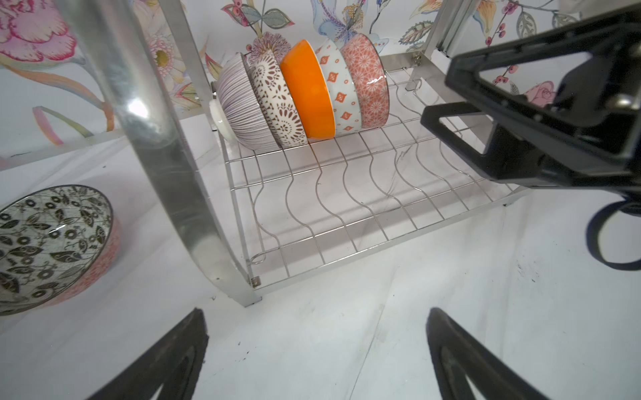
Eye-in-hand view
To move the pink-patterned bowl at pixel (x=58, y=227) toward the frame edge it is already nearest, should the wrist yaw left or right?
right

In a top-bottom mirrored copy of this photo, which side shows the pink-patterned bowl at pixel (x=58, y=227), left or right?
left

